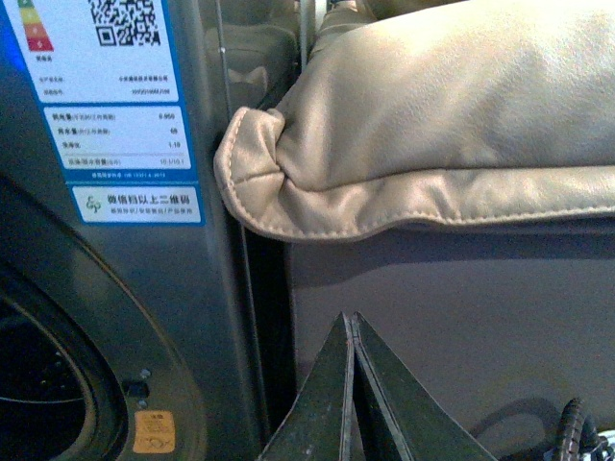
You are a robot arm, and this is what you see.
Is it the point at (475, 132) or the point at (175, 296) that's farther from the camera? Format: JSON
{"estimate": "point at (175, 296)"}
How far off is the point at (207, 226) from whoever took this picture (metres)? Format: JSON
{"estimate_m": 0.195}
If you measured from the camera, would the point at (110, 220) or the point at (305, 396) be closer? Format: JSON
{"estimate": "point at (305, 396)"}
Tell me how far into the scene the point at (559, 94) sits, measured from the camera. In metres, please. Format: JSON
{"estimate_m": 0.175}
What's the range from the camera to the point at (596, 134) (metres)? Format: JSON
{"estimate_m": 0.176}
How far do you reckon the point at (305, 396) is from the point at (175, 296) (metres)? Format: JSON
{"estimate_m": 0.173}
